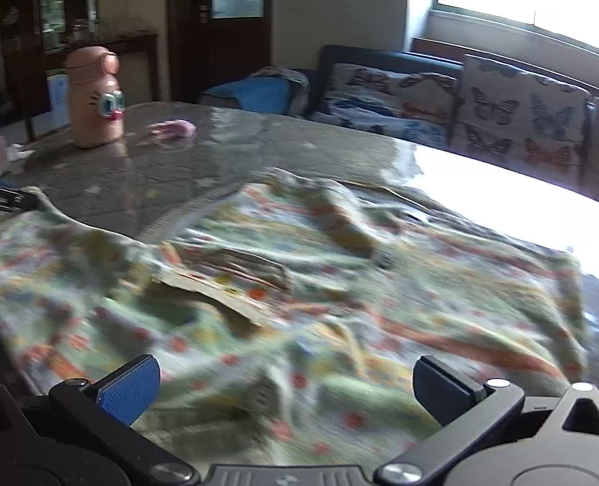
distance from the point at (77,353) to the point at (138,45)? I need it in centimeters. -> It comes to 287.0 cm.
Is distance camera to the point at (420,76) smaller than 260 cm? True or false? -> true
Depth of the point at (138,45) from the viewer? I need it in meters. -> 2.405 m from the camera.
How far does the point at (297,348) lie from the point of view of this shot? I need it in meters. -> Somewhere near 0.193 m.
